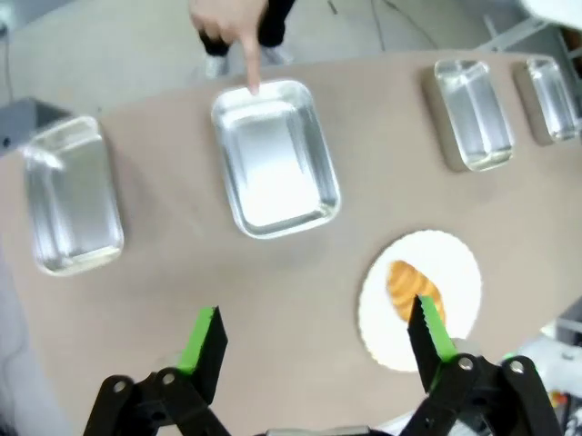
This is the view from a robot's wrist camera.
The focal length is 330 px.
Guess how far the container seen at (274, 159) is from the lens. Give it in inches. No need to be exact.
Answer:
About 17in.
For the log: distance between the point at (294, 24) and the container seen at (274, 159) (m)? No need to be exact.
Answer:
About 1.26m.
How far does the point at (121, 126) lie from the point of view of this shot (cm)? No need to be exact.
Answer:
About 40cm.
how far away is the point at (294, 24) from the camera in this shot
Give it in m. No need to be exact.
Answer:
About 1.33m.
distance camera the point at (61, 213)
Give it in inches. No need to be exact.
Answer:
About 15in.
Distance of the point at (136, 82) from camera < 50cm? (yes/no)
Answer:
No.
